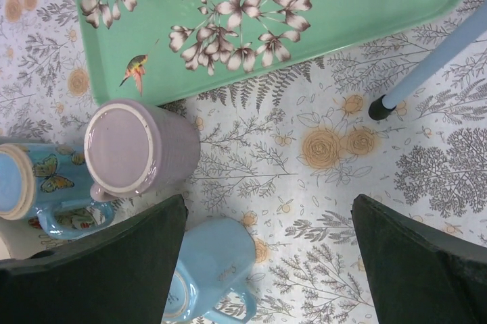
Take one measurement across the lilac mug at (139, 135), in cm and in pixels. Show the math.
True size: about 9.1 cm
Edge pixels: (134, 100), (148, 190)
Size in the image = sqrt((148 - 134)^2 + (190 - 100)^2) = 91 px
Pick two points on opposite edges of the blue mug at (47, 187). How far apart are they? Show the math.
True size: about 10.1 cm
Edge pixels: (46, 232), (48, 144)
Size in the image = sqrt((48 - 46)^2 + (232 - 144)^2) = 88 px
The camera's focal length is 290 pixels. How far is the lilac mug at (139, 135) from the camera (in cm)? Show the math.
Depth = focal length * true size / size in the image = 290 * 9.1 / 91 = 29.0 cm
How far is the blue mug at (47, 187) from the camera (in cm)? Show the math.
Depth = focal length * true size / size in the image = 290 * 10.1 / 88 = 33.3 cm
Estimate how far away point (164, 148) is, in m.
0.288
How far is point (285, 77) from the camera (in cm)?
32.4
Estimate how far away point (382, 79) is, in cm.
29.2
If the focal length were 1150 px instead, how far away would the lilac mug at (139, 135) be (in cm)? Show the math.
Depth = focal length * true size / size in the image = 1150 * 9.1 / 91 = 115.0 cm
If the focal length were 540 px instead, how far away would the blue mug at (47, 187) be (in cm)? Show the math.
Depth = focal length * true size / size in the image = 540 * 10.1 / 88 = 62.0 cm
